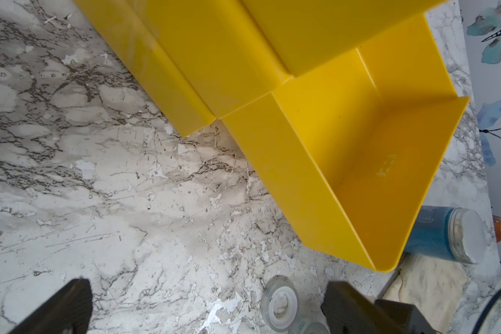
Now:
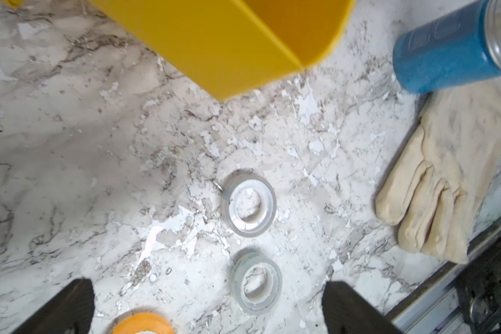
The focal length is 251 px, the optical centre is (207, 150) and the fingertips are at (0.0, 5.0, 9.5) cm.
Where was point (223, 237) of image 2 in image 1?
[258, 325]
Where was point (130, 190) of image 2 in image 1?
[209, 271]
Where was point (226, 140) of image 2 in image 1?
[275, 251]
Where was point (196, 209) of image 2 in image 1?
[245, 297]
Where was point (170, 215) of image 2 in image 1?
[229, 297]
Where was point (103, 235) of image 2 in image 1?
[185, 301]
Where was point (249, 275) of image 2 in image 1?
out of view
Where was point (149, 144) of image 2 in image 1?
[228, 241]
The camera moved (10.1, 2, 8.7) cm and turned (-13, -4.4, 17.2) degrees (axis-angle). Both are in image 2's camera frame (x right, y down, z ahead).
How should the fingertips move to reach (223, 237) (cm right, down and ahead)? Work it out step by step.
Same point in image 1: (258, 325)
Lens distortion: small
Without the rotation = (258, 325) rotated by (13, 4.4, -17.2) degrees = (309, 232)
Shift in x = 309 - 223 = 86 px
Pixels from centre = 309 - 207 = 102 px
Depth = (focal length * move right - pixels from centre * move ahead) / shift = (251 * 10.1 - 102 * 8.7) / 86 = (2535.1 - 887.4) / 86 = 1647.7 / 86 = 19.2 cm
Right of the camera ~ 1.3 cm
Down from the camera ~ 6.2 cm
Offset = (right, down, depth) - fingertips = (1.3, 6.2, 19.2) - (0.0, 5.0, 9.5) = (1.3, 1.2, 9.7) cm
Between the fingers? no
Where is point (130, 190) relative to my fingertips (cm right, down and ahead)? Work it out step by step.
Same point in image 1: (209, 271)
Lens distortion: small
Without the rotation = (209, 271) rotated by (13, 4.4, -17.2) degrees = (252, 200)
Shift in x = 252 - 130 = 122 px
Pixels from centre = 252 - 207 = 45 px
Depth = (focal length * move right - pixels from centre * move ahead) / shift = (251 * 10.1 - 45 * 8.7) / 122 = (2535.1 - 391.5) / 122 = 2143.6 / 122 = 17.6 cm
Right of the camera ~ -5.4 cm
Down from the camera ~ 2.6 cm
Offset = (right, down, depth) - fingertips = (-5.4, 2.6, 17.6) - (0.0, 5.0, 9.5) = (-5.4, -2.4, 8.1) cm
Between the fingers? no
